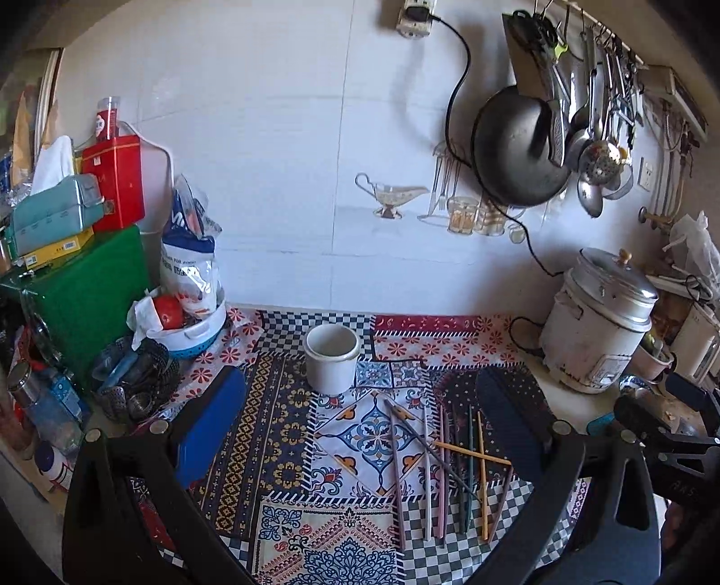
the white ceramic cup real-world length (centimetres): 12.3
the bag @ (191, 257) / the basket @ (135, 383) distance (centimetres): 23.6
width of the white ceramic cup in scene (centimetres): 8.0
